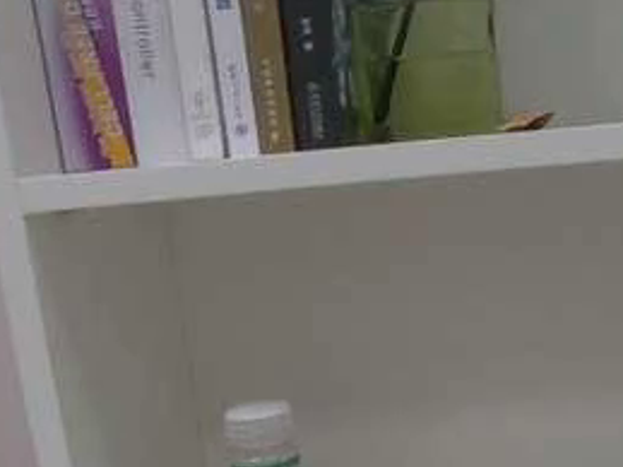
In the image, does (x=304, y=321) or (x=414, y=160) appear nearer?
(x=414, y=160)

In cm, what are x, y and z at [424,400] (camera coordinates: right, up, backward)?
(8.9, -13.3, -74.2)

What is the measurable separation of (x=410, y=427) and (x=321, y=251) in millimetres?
156

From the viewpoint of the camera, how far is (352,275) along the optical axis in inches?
29.24

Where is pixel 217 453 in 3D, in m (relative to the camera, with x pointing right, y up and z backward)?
(-0.075, -0.178, -0.771)

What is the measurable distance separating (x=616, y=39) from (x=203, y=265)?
0.356 m

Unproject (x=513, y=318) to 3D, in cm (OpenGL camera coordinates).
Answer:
(15.7, -6.6, -72.5)

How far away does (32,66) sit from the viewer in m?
0.565

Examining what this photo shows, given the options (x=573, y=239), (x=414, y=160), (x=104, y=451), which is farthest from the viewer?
(x=573, y=239)

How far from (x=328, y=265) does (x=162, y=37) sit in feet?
0.795

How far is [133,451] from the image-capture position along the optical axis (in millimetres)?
625

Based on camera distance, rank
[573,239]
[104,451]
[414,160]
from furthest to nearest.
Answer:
[573,239] > [104,451] > [414,160]

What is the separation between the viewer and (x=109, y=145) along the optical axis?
57.6 cm

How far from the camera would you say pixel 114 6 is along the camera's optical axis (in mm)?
568

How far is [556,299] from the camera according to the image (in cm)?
71.9

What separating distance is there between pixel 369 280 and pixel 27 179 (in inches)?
11.56

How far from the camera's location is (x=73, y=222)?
58.6 centimetres

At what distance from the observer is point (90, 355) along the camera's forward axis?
22.85 inches

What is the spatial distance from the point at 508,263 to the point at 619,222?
0.090m

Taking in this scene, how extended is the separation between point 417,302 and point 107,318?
24.1cm

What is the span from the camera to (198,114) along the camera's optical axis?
560 millimetres

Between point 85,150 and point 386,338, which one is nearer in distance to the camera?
point 85,150
